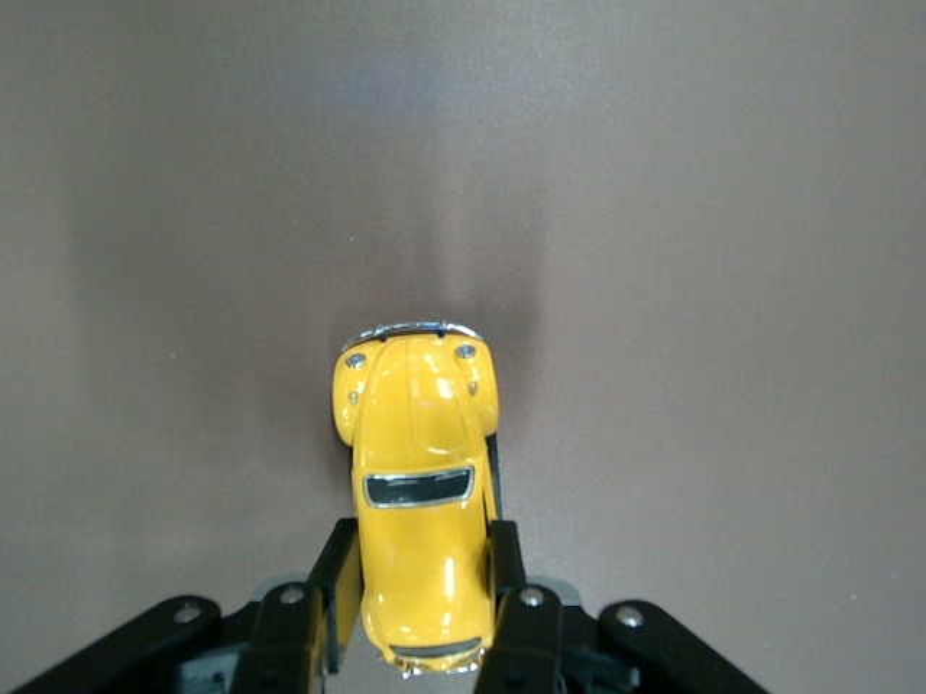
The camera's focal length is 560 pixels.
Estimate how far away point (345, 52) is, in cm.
15.3
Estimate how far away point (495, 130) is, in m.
0.160
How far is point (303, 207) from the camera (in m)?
0.158
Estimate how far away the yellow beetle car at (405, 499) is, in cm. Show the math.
Real size ≈ 3.9 cm
Edge pixels: (354, 505), (498, 490)
Size in pixels = √((498 - 354)² + (505 - 490)²) = 145 px
Distance = focal length × real size / size in pixels = 560 × 3.9 / 145 = 15.1 cm
